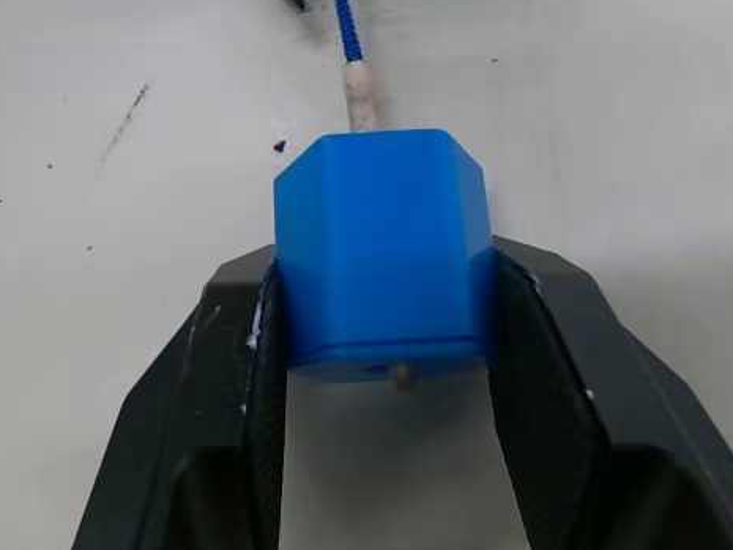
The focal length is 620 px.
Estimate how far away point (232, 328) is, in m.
0.071
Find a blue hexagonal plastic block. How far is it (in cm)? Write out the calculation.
Pixel: (382, 215)
Opposite edges: (378, 133), (389, 366)
Apparent size = √((389 − 378)² + (366 − 133)²) = 233 px
Actual size ≈ 3.1 cm
Depth = focal length × actual size ÷ apparent size = 620 × 3.1 ÷ 233 = 8.2 cm
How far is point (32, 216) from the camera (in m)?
0.118
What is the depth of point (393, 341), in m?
0.074
